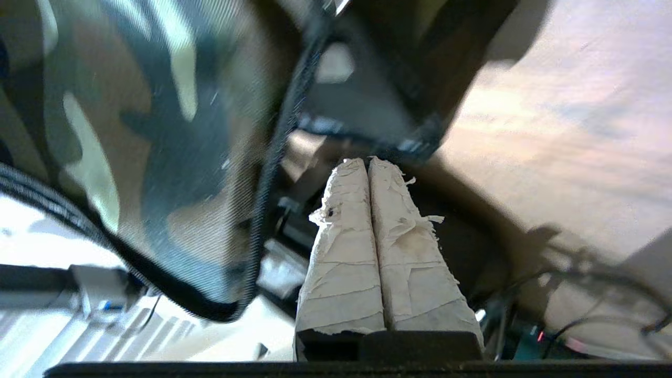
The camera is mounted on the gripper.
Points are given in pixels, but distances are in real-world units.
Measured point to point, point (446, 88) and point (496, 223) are 43.8cm apart.
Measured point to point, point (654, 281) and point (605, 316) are 19.5cm apart.
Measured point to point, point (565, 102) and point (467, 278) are 31.3cm apart.
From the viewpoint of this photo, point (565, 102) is 32.6cm away.
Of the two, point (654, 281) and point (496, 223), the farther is point (496, 223).
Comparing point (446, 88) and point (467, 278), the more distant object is point (467, 278).
